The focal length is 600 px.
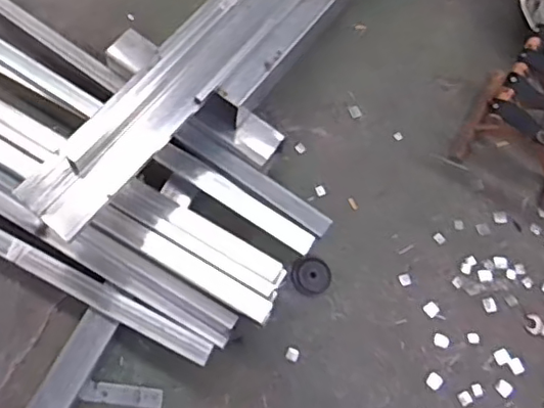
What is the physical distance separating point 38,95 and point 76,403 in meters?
0.73

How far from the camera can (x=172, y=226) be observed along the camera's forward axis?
136.1cm

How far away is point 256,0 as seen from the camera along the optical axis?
1.32 meters

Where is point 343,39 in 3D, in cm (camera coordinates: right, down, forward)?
(20.1, -46.9, 168.0)

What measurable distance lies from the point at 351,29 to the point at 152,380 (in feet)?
3.51

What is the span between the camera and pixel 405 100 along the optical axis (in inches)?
63.53

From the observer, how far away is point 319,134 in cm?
158.4

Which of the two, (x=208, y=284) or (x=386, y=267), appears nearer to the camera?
(x=208, y=284)

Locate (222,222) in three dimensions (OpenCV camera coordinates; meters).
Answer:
(-0.114, 0.039, 1.365)

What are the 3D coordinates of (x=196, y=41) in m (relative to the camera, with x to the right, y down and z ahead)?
(-0.166, -0.360, 1.284)

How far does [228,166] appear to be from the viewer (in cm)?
138.3

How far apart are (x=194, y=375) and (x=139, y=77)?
66.7cm

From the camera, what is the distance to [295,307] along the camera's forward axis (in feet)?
4.73

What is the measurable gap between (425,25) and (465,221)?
1.828 ft

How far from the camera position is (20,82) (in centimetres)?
146.6

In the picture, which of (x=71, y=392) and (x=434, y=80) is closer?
(x=71, y=392)

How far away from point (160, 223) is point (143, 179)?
0.410ft

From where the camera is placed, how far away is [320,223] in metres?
1.32

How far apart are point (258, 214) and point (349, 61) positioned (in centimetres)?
56.8

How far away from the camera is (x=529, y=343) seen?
148.5cm
